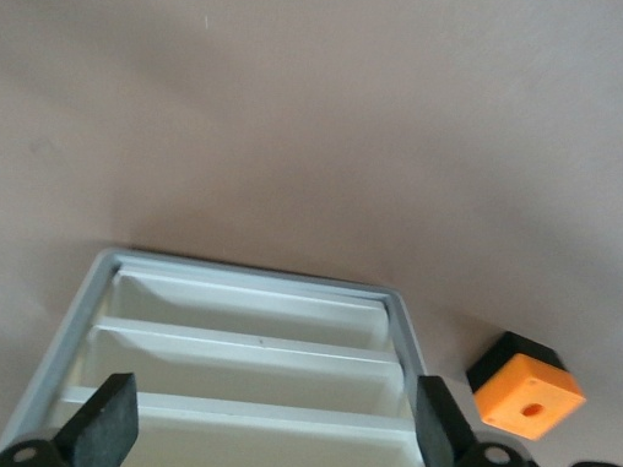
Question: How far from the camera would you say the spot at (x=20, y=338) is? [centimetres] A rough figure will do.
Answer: 50

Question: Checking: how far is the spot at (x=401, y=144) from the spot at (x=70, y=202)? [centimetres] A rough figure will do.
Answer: 29

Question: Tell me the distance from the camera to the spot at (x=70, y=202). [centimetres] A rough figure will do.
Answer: 42

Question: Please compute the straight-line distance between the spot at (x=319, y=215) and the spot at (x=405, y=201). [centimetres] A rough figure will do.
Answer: 8

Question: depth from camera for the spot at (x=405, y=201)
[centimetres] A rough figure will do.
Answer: 42

